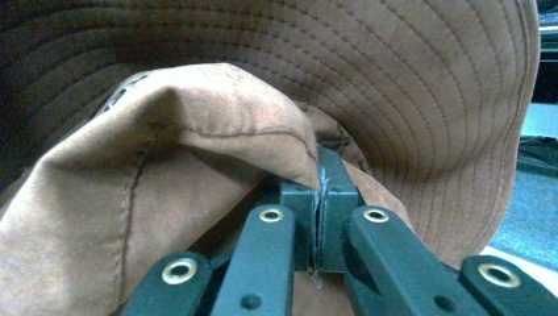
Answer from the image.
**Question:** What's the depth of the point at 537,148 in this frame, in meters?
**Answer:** About 1.6 m

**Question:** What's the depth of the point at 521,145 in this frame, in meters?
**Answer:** About 1.7 m

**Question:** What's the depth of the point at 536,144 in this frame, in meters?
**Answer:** About 1.6 m

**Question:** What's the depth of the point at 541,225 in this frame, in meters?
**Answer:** About 1.2 m

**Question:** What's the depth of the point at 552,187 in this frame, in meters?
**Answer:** About 1.4 m

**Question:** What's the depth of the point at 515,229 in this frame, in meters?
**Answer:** About 1.2 m

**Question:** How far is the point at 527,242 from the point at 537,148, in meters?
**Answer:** About 0.8 m

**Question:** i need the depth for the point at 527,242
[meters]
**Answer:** About 1.1 m

